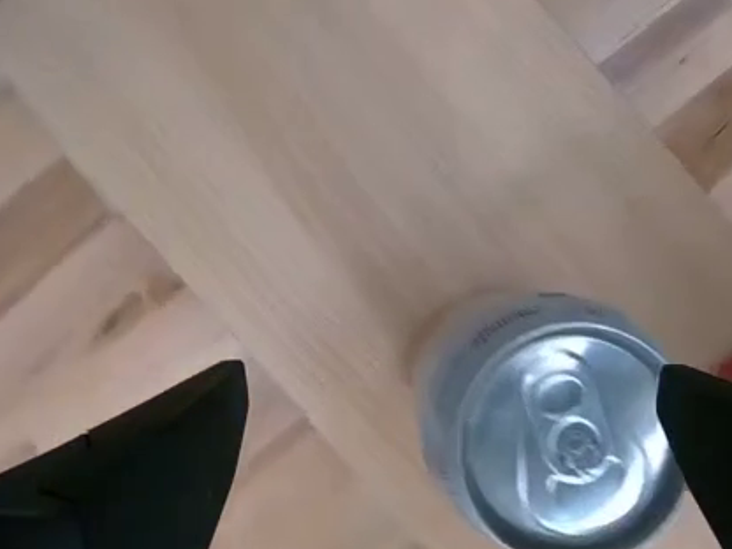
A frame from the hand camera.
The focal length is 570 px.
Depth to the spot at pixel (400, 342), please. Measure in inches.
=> 10 in
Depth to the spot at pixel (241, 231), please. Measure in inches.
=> 10 in
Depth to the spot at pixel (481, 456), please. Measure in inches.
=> 5 in
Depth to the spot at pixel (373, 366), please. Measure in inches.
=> 10 in
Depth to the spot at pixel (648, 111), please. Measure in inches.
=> 11 in
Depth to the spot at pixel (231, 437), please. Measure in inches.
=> 4 in
